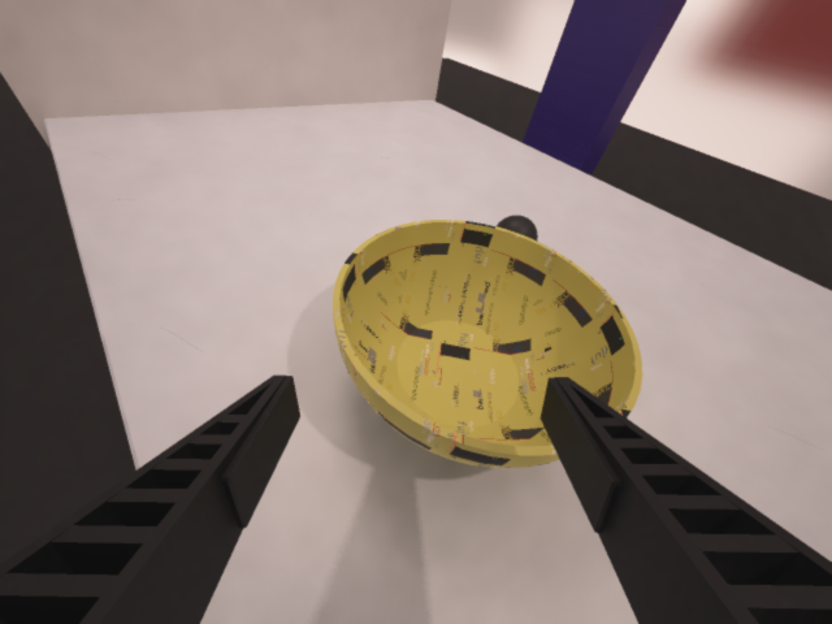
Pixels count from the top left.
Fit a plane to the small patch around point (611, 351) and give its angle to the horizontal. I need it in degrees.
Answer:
82
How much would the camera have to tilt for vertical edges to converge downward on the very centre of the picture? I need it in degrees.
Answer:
44
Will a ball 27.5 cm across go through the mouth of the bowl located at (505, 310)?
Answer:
no
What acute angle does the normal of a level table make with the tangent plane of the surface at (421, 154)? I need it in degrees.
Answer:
90
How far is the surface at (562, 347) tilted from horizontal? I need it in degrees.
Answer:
55
